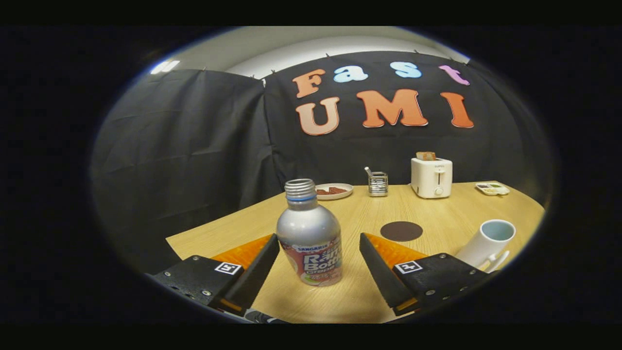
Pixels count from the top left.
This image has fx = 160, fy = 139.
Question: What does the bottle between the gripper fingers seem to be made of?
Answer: It seems to be made of metal.

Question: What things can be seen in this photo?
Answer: Bottle, toaster, mug, dark disc, plate, small wire rack, table, gripper fingers, wall letters, curtain.

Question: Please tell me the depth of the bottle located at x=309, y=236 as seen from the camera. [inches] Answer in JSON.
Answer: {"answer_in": 5.8}

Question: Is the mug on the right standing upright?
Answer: No, it's tipped over at an angle.

